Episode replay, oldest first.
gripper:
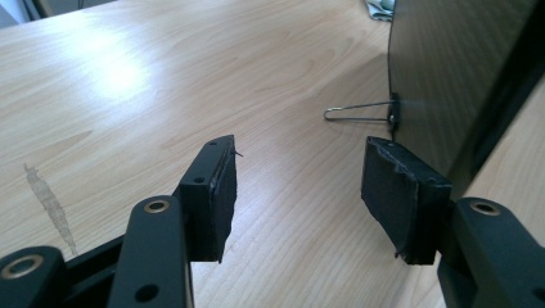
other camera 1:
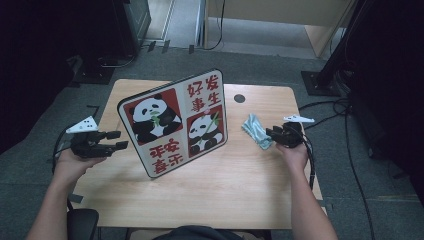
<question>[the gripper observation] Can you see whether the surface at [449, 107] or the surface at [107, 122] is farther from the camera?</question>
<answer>Of the surface at [449, 107] and the surface at [107, 122], the camera is farther from the surface at [107, 122].</answer>
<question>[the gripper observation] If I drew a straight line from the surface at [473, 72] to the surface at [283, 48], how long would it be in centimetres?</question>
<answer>A straight line from the surface at [473, 72] to the surface at [283, 48] would be 27.8 cm long.</answer>
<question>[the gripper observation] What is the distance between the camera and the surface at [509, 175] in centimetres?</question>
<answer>The distance from the camera to the surface at [509, 175] is 28.3 cm.</answer>
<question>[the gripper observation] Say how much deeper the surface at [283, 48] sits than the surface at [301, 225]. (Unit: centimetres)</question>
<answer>The range offset of the surface at [283, 48] beyond the surface at [301, 225] is 14.0 cm.</answer>
